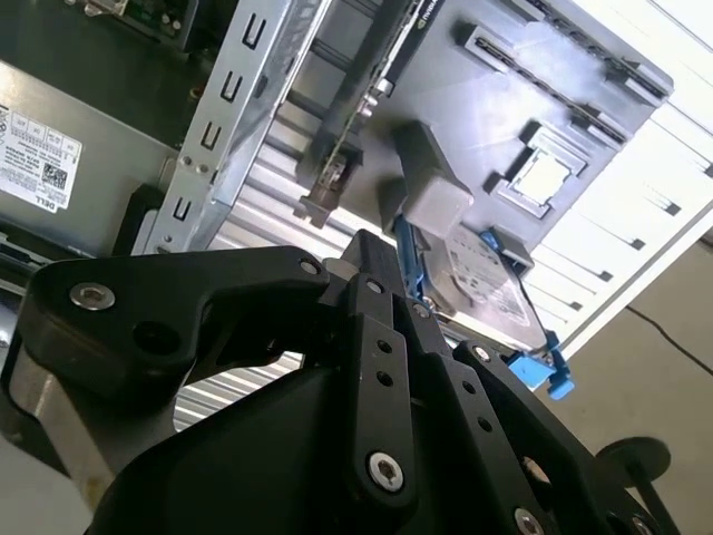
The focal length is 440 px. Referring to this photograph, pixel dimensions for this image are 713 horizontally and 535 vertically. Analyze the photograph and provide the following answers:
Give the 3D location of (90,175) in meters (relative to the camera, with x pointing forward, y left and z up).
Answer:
(0.204, 0.124, 0.043)

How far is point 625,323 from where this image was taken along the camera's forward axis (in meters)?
1.472

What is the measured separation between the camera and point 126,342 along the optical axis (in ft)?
0.217

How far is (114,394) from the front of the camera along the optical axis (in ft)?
0.215

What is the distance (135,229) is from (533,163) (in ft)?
0.930

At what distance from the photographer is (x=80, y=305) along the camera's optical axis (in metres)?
0.068

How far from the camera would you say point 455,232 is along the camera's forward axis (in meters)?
0.352

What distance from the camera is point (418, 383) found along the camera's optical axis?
10.0 cm

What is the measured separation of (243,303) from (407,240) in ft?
0.734

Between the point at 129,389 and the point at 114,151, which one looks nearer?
the point at 129,389

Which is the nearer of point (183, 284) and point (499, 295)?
point (183, 284)

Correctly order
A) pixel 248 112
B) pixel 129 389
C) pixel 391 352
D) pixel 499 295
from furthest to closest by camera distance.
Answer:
pixel 499 295
pixel 248 112
pixel 391 352
pixel 129 389

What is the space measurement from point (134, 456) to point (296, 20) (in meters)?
0.190

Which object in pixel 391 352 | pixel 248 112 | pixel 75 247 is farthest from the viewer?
pixel 75 247

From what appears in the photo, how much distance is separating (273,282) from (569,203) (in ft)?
1.117

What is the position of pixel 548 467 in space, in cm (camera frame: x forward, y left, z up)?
(8.9, -4.0, -4.1)

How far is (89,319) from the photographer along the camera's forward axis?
0.218ft

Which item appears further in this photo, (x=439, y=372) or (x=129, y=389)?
(x=439, y=372)

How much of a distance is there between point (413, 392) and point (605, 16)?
1.083ft

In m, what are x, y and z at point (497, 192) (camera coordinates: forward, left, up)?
(0.353, -0.114, 0.060)

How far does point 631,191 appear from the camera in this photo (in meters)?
0.371

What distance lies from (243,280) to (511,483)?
0.062m

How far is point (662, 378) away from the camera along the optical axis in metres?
1.602
